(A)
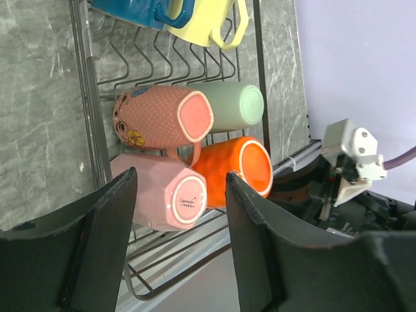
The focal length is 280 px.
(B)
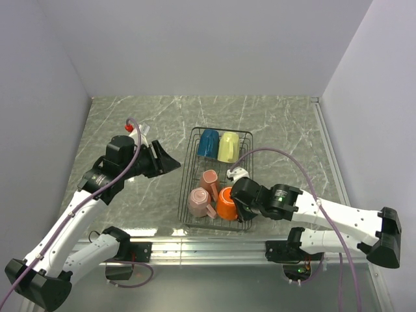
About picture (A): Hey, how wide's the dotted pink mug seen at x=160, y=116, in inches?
3 inches
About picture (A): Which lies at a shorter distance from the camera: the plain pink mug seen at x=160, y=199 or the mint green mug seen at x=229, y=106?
The plain pink mug
